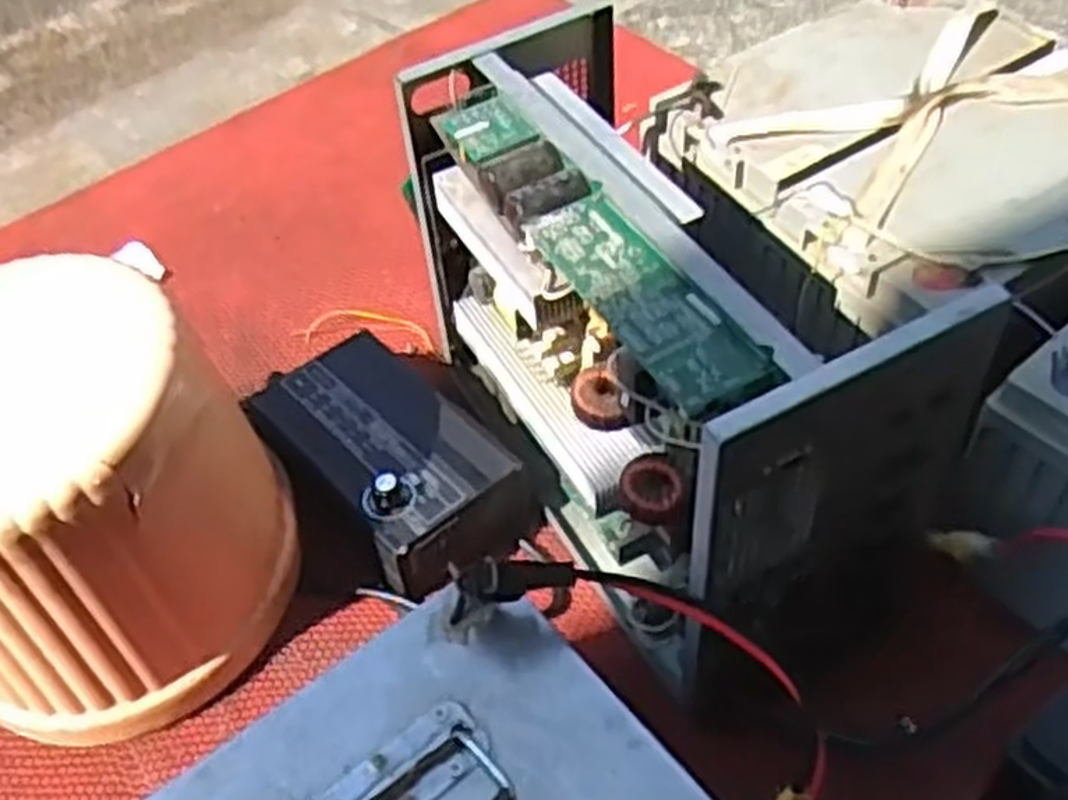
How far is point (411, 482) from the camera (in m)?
0.853
